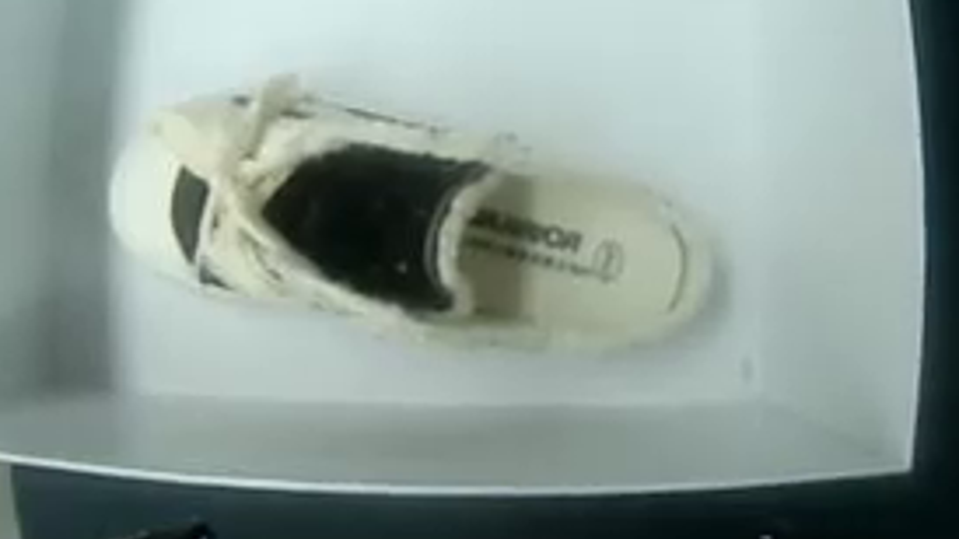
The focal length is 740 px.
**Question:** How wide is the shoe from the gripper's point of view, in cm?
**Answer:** Around 7.5 cm

